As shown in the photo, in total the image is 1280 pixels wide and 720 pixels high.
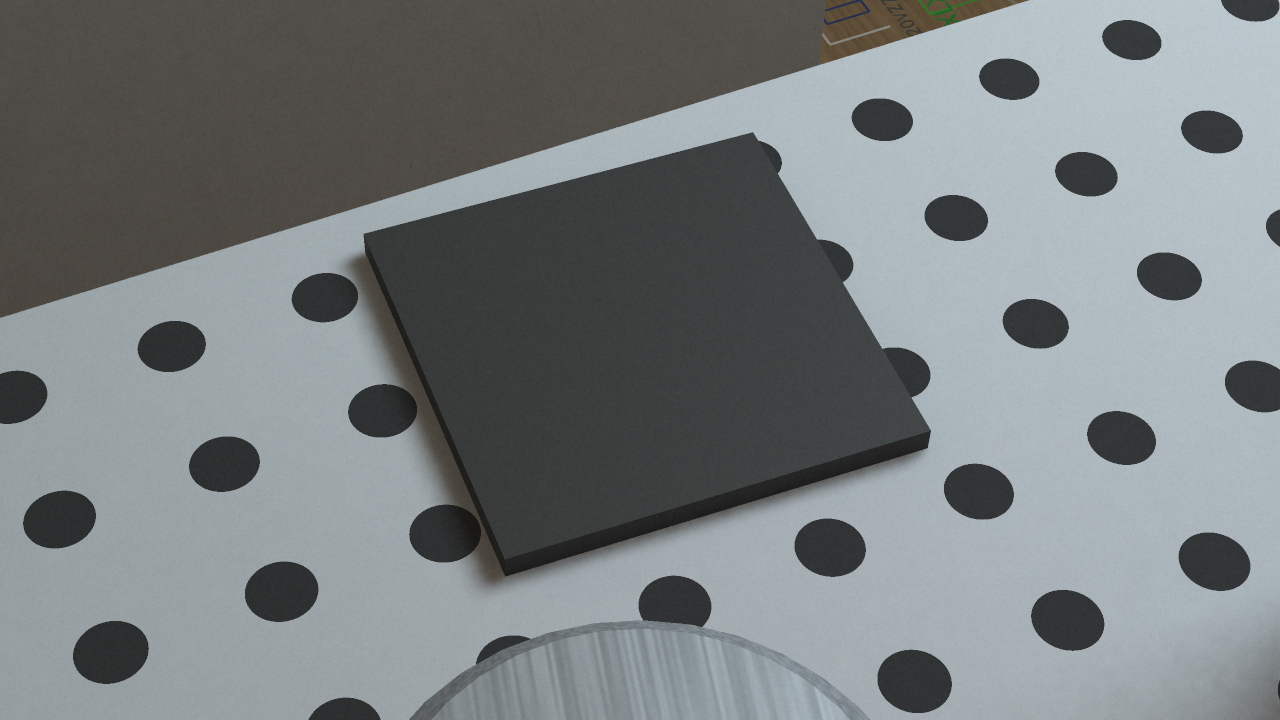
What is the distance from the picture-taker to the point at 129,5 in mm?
717

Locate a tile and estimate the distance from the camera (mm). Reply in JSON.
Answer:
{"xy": [638, 350], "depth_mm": 483}

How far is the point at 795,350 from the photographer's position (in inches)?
19.04

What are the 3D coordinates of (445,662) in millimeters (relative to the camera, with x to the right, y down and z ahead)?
(-36, 56, 440)

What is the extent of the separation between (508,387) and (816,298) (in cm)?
6.7

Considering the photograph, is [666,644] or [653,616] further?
[653,616]

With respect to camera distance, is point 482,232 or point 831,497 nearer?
point 831,497

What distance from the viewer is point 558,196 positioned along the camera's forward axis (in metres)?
0.510

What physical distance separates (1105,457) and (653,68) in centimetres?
39.2

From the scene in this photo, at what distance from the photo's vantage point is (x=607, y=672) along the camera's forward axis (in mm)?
310

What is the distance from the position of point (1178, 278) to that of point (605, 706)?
0.241 metres

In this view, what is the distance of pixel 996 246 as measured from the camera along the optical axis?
512 millimetres

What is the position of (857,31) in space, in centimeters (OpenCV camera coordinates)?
(16.2, -24.5, 178.8)

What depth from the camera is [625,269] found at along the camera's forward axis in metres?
0.497

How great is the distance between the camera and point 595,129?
0.848 meters

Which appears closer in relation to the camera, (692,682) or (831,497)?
(692,682)

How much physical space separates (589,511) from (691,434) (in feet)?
0.090

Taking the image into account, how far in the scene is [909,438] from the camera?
470 millimetres
